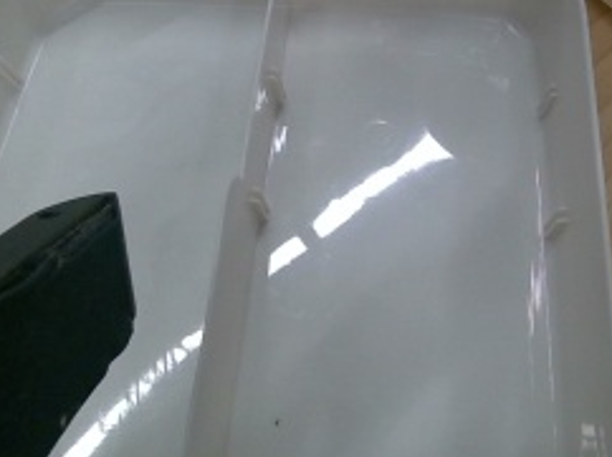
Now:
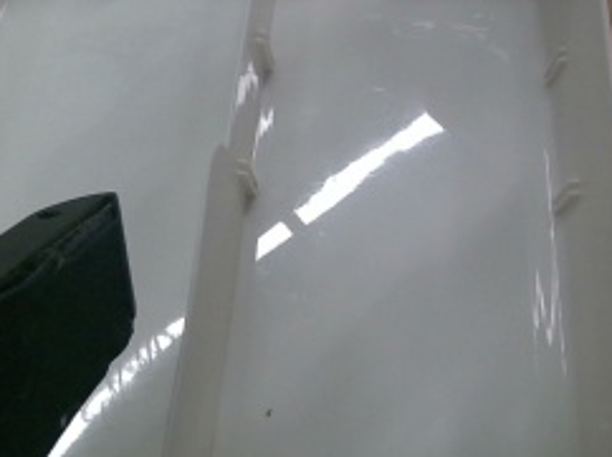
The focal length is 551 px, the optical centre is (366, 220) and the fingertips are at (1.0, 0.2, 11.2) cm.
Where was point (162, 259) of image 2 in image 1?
[180, 278]
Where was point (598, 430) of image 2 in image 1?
[580, 434]
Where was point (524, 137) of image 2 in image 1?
[518, 164]
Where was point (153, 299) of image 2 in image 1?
[171, 316]
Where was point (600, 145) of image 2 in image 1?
[586, 175]
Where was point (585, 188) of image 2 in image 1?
[572, 215]
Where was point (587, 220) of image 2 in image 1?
[573, 245]
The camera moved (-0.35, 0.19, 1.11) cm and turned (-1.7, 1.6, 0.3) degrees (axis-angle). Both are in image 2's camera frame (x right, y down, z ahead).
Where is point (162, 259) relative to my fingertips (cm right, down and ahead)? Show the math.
Match in image 1: (180, 278)
Lens distortion: small
Corrected for the turn = (180, 278) rotated by (1.7, -1.6, -0.3) degrees = (163, 263)
Parallax in y = 263 - 259 = 4 px, too small to triangulate
Depth ≈ 13.7 cm
Right of the camera = (x - centre x) * depth / focal length = (162 - 366) * 13.7 / 551 = -5.1 cm
Down from the camera = (y - centre y) * depth / focal length = (259 - 220) * 13.7 / 551 = 1.0 cm
Offset = (right, down, depth) - fingertips = (-5.1, 1.0, 13.7) - (1.0, 0.2, 11.2) = (-6.1, 0.8, 2.5) cm
Between the fingers? no
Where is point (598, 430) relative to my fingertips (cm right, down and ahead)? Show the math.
Match in image 1: (580, 434)
Lens distortion: small
Corrected for the turn = (580, 434) rotated by (1.7, -1.6, -0.3) degrees = (561, 412)
Parallax in x = 561 - 598 = -37 px
Pixels from centre = 561 - 366 = 195 px
Depth = (focal length * move right - pixels from centre * move ahead) / parallax = (551 * (-0.35) - 195 * 1.11) / (-37) = (-192.85 - 216.45) / (-37) = -409.3 / (-37) = 11.1 cm
Right of the camera = (x - centre x) * depth / focal length = (598 - 366) * 11.1 / 551 = 4.7 cm
Down from the camera = (y - centre y) * depth / focal length = (430 - 220) * 11.1 / 551 = 4.2 cm
Offset = (right, down, depth) - fingertips = (4.7, 4.2, 11.1) - (1.0, 0.2, 11.2) = (3.7, 4.0, -0.1) cm
Between the fingers? no
